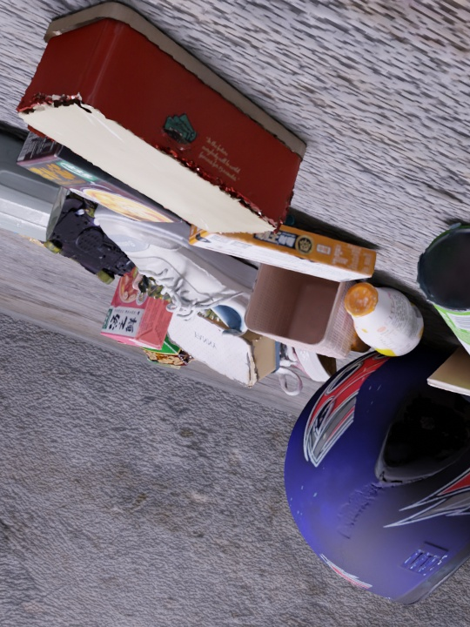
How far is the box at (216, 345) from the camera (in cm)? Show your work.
Opposite edges: (168, 329), (277, 369)
Real size ≈ 15.4 cm
Apparent size = √((277 - 168)² + (369 - 329)²) = 116 px
Focal length ≈ 800 px
Distance from the camera = focal length · real size / apparent size = 800 · 15.4 / 116 = 106.2 cm
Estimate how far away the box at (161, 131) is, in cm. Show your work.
Opposite edges: (46, 47), (293, 194)
Real size ≈ 18.1 cm
Apparent size = √((293 - 46)² + (194 - 47)²) = 287 px
Distance from the camera = focal length · real size / apparent size = 800 · 18.1 / 287 = 50.5 cm
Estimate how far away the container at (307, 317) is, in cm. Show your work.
Opposite edges: (246, 309), (356, 336)
Real size ≈ 11.7 cm
Apparent size = √((356 - 246)² + (336 - 309)²) = 113 px
Distance from the camera = focal length · real size / apparent size = 800 · 11.7 / 113 = 82.8 cm
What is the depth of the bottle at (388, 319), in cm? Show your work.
Opposite edges: (350, 316), (422, 316)
Real size ≈ 7.4 cm
Apparent size = 422 - 350 = 72 px
Distance from the camera = focal length · real size / apparent size = 800 · 7.4 / 72 = 82.2 cm
